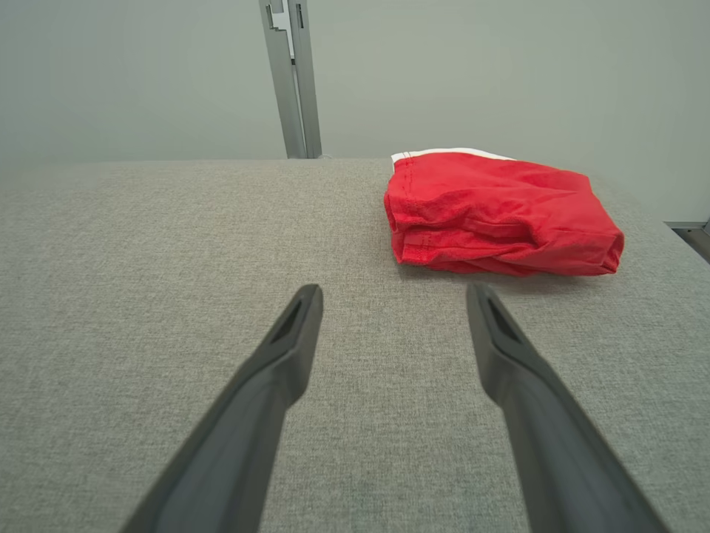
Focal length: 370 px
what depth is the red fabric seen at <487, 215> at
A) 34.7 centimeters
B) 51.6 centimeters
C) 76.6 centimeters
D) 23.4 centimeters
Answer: D)
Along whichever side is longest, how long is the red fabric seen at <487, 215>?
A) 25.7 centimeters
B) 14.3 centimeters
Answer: B)
